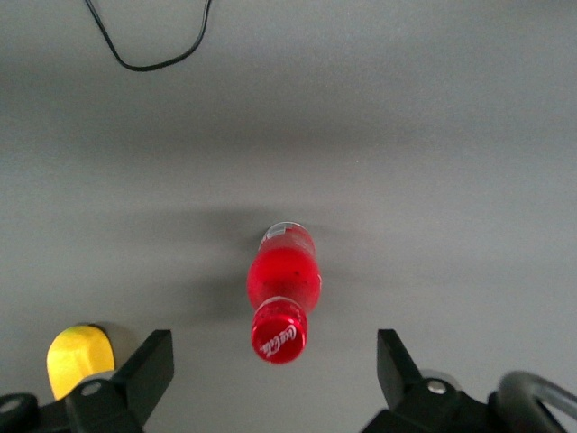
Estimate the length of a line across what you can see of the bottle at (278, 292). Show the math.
True size ≈ 4.6 cm
Edges: (248, 292), (319, 292)
Size in pixels = 319 − 248 = 71 px
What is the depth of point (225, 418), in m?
0.37
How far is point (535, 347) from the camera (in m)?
0.36
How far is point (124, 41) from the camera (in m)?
0.31
